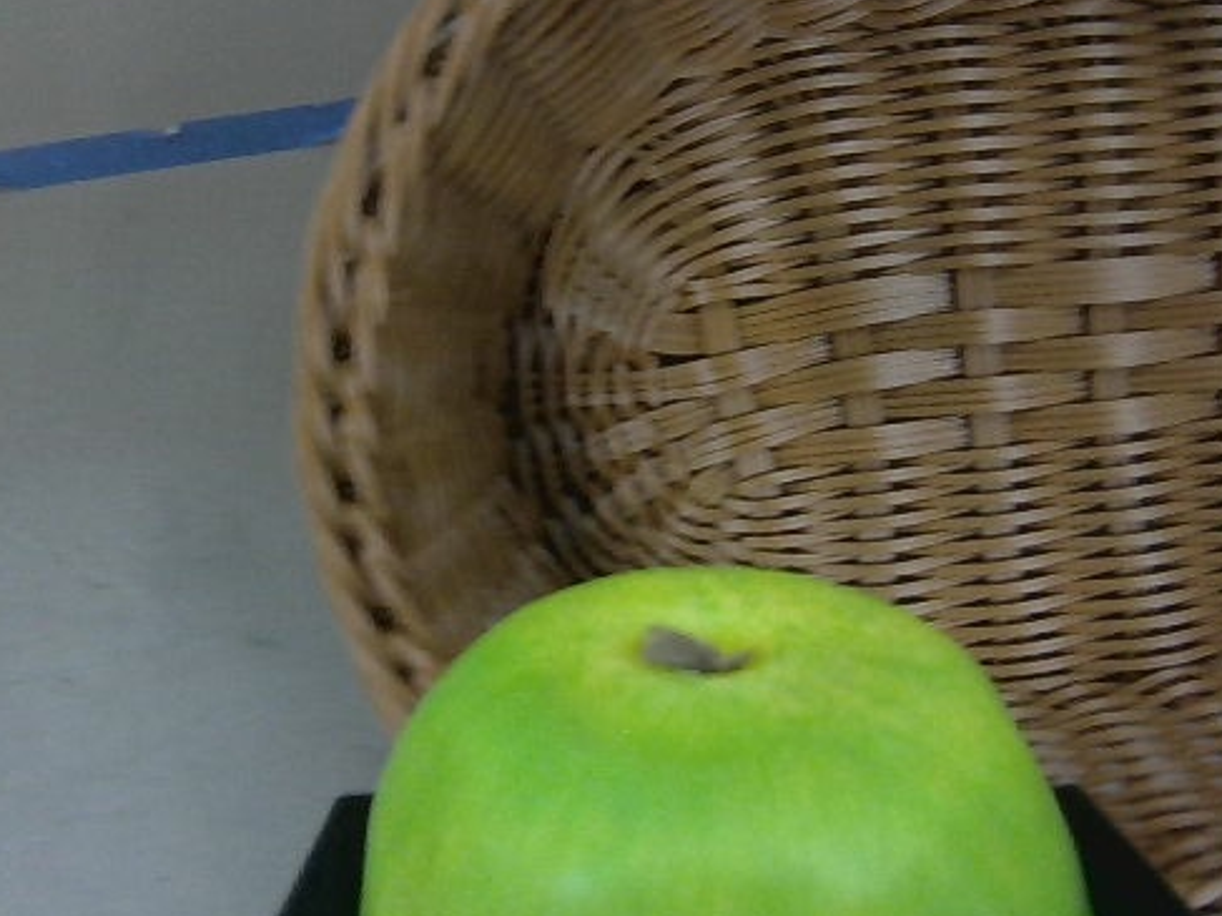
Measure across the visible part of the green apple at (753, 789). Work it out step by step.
Physical size ≈ 7.9 cm
Edge pixels: (380, 789), (1050, 789)
Size in the image = 1050 - 380 = 670 px
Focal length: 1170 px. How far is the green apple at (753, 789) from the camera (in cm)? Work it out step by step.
Depth = focal length · physical size / size in the image = 1170 · 7.9 / 670 = 13.8 cm
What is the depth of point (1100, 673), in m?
0.302
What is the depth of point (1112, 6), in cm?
28.8
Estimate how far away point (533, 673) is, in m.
0.151
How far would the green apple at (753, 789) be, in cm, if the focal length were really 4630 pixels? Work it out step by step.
Depth = focal length · physical size / size in the image = 4630 · 7.9 / 670 = 54.6 cm
